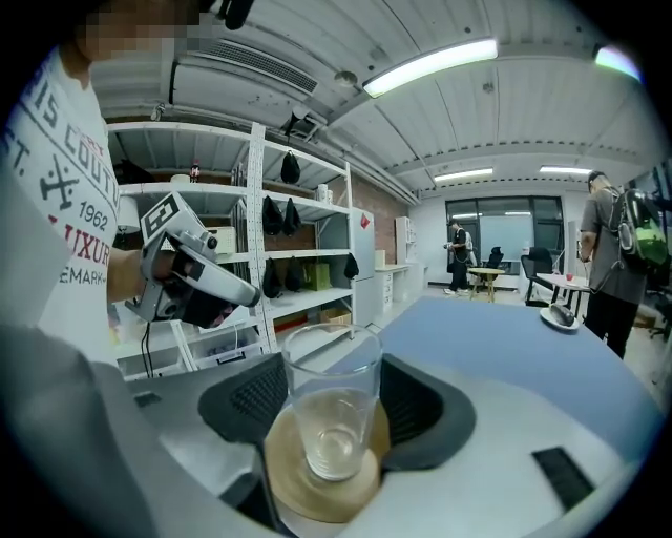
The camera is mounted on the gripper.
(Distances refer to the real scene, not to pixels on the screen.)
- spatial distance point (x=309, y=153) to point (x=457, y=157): 2.62 meters
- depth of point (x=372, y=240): 2.02 meters
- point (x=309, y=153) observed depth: 1.96 meters
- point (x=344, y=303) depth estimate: 1.82 meters
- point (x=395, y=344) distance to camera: 0.33 meters
